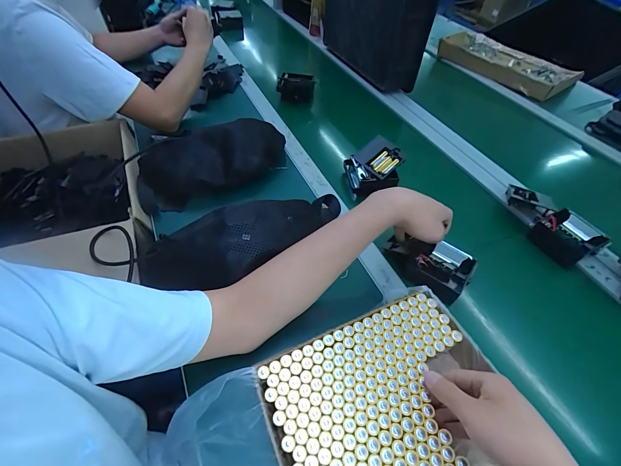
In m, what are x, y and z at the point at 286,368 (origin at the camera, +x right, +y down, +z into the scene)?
(-0.027, 0.155, 0.347)

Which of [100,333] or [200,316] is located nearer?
[100,333]

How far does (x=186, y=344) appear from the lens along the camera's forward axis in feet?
0.987

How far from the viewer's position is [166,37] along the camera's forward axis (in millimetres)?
947

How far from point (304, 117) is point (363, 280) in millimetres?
614

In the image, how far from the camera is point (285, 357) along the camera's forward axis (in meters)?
0.354

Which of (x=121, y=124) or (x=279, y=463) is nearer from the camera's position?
(x=279, y=463)

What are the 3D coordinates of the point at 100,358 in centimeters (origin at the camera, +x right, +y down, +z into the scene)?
(-17.2, 10.3, 24.9)

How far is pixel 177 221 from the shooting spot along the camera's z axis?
1.883 ft

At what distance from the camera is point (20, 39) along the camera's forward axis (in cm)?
57.0

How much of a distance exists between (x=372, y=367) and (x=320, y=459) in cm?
10.6

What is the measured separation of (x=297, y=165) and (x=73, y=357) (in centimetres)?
51.7

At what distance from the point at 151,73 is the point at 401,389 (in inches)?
39.48

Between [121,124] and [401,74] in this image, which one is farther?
[401,74]

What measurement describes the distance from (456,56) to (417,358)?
1146mm

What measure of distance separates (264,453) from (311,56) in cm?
131.4

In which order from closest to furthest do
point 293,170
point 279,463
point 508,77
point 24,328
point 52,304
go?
point 24,328 < point 52,304 < point 279,463 < point 293,170 < point 508,77

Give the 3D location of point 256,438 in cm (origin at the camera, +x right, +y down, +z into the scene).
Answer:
(-5.5, 20.8, 30.6)

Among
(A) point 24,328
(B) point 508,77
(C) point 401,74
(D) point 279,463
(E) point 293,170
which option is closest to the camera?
(A) point 24,328

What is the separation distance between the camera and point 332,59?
3.515 ft

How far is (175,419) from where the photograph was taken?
1.126 feet

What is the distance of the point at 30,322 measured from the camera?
217 mm

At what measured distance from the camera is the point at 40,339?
0.220 metres
